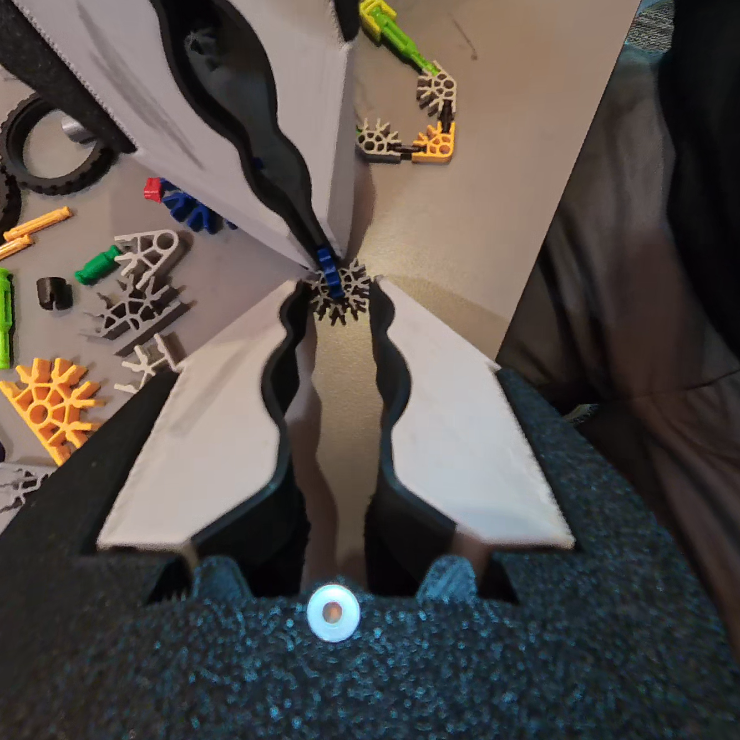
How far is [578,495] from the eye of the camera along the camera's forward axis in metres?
0.073

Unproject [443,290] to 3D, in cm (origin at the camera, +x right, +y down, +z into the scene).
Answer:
(2.5, -2.8, 15.2)

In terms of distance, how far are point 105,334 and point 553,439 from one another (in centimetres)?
14.0

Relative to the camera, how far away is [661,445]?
0.791 ft

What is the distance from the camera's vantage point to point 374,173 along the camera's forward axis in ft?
0.516

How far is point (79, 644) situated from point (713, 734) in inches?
2.71

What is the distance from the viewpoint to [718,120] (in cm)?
21.9

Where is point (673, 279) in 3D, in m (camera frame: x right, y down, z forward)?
(0.163, -0.051, 0.248)

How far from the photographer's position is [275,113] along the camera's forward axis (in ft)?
0.345

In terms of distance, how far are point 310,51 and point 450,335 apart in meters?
0.073

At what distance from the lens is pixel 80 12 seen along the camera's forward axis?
83 mm

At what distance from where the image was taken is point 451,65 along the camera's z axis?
0.162 meters

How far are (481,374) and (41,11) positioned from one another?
0.118 metres

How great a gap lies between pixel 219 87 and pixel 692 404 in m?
0.272

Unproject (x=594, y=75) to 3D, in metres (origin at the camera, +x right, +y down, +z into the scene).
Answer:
(0.082, -0.109, 0.160)

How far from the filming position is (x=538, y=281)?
0.269 metres

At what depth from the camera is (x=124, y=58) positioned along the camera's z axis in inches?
3.53
